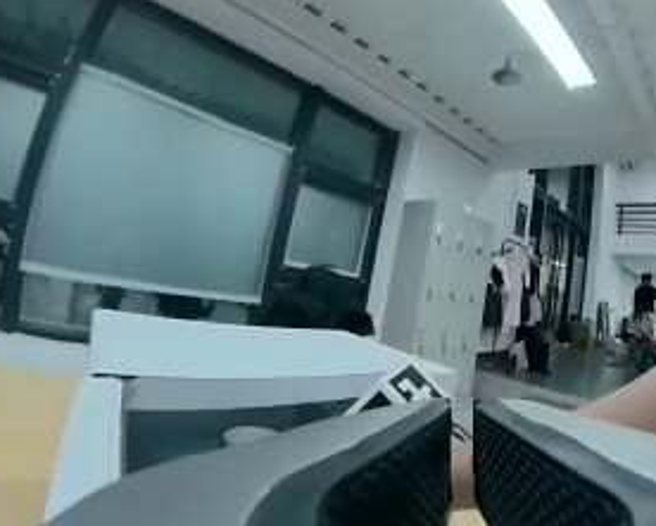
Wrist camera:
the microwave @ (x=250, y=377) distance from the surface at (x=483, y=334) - 3904 millimetres.
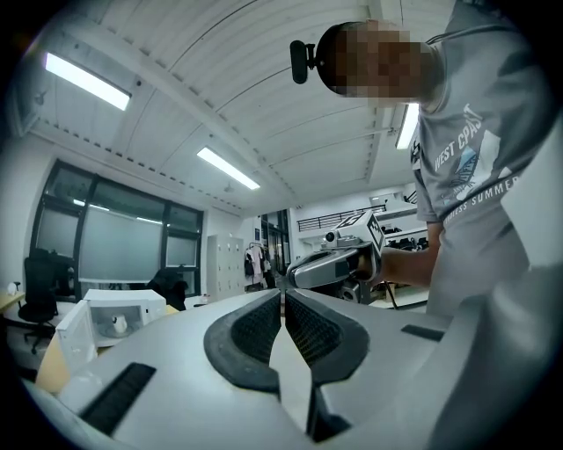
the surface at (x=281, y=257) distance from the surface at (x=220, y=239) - 3173 millimetres.
